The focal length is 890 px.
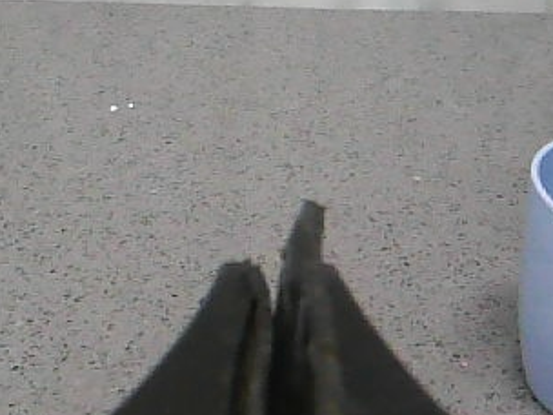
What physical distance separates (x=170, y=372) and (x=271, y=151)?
0.47m

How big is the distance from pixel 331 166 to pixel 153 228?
0.12 metres

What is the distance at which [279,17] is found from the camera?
2.385ft

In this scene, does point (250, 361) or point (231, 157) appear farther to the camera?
point (231, 157)

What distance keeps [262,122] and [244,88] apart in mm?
48

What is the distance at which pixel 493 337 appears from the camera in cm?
42.5

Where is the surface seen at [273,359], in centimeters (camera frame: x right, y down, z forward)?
(0.0, 1.9, 11.5)

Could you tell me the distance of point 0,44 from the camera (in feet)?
2.21

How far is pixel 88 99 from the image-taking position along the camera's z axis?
0.61 m

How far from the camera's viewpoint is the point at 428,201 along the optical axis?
514 mm

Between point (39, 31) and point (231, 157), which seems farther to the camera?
point (39, 31)

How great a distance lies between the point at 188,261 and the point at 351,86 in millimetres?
220

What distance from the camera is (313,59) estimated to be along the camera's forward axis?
66.4cm

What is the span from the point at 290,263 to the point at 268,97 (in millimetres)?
498

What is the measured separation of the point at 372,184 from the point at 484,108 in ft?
0.42

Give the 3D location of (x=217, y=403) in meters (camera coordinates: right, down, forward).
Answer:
(-0.005, 0.018, 0.084)

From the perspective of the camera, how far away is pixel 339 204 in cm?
51.0

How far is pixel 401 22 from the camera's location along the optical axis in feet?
2.36

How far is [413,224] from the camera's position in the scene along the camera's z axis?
1.623 feet

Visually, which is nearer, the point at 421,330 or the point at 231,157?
the point at 421,330

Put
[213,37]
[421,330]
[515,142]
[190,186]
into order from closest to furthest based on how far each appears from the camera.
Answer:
1. [421,330]
2. [190,186]
3. [515,142]
4. [213,37]

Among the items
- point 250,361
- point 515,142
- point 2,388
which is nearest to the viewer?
point 250,361

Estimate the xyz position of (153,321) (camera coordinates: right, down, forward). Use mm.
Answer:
(-58, 53, 430)
